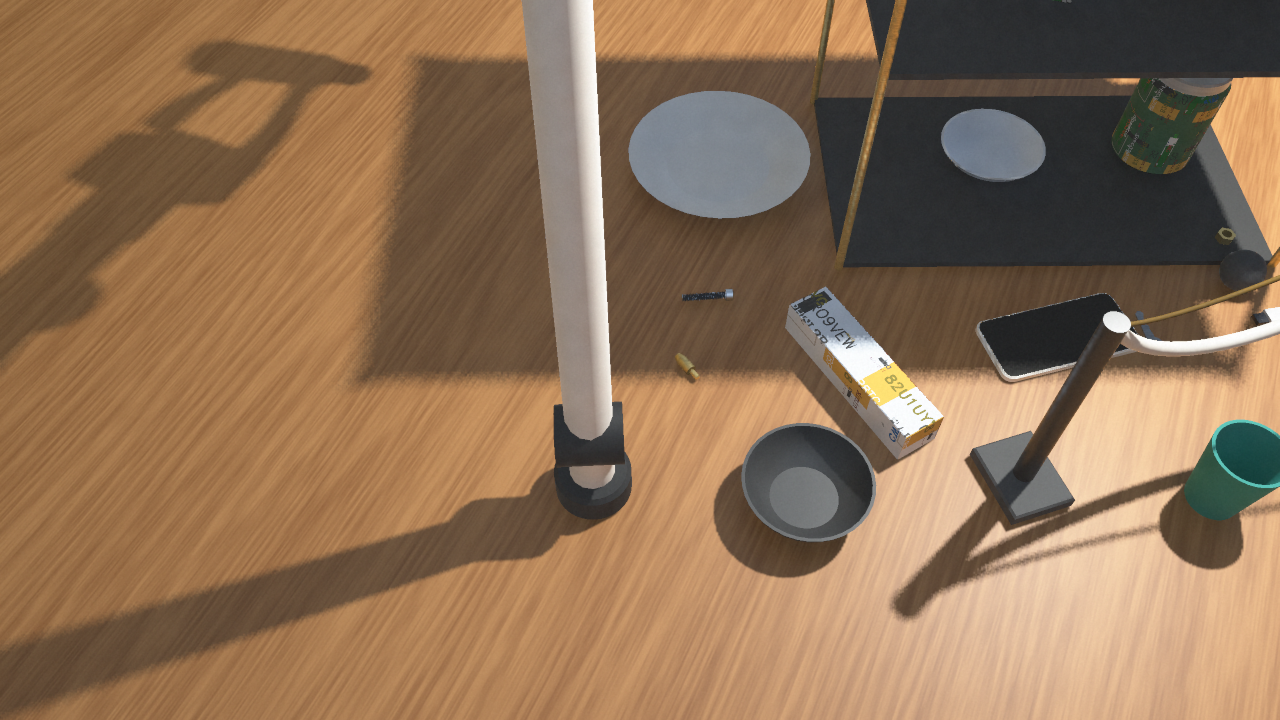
Give me the range from the camera to the bowl at (x=993, y=145). Reply in plain English. 1.182 m, roughly.
What's the distance to the bolt at (x=709, y=296) from the camera position? Reply in plain English. 1.059 m or so.
distance camera the plug at (x=686, y=365)
Reply in plain English. I'd say 1.007 m.
How far is the ball at (x=1242, y=269) located from the bowl at (x=993, y=145)? Reply in plain English. ~0.292 m
What distance separates the ball at (x=1242, y=269) from the camera? Reply in plain English. 1.041 m or so.
the depth at the spot at pixel (x=1189, y=179)? Reply in plain English. Depth: 1.155 m.
Of the two, the spot at pixel (x=983, y=176) and the spot at pixel (x=968, y=44), which one is farther back? Reply in plain English. The spot at pixel (x=983, y=176) is the farther one.
What depth does the camera see the spot at pixel (x=1191, y=51) at? Reply in plain English. It's roughly 0.898 m from the lens.
